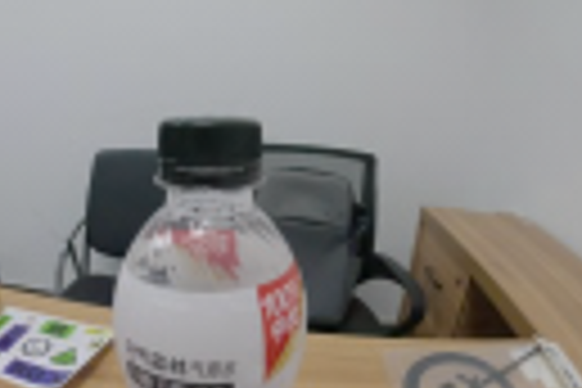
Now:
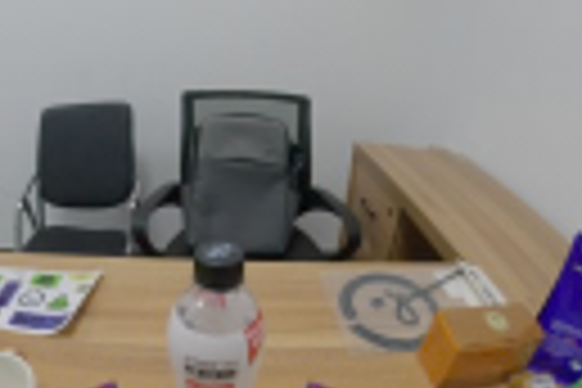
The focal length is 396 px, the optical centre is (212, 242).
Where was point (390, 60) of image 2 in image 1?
[458, 119]
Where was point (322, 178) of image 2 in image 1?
[386, 244]
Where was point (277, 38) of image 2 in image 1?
[343, 92]
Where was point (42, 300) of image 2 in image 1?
[48, 350]
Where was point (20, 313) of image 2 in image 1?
[19, 362]
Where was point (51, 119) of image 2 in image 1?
[104, 163]
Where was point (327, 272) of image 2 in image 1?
[390, 350]
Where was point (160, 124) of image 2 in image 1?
hidden
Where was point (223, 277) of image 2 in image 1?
moved
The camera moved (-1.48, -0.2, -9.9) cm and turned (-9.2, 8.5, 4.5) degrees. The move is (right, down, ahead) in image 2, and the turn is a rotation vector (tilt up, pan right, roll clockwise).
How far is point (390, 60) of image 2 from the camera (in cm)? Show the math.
Same point in image 1: (458, 119)
Lens distortion: too large to triangulate
Estimated depth ≈ 142.0 cm
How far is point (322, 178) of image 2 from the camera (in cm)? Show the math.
Same point in image 1: (386, 244)
Lens distortion: too large to triangulate
Estimated depth ≈ 168.3 cm
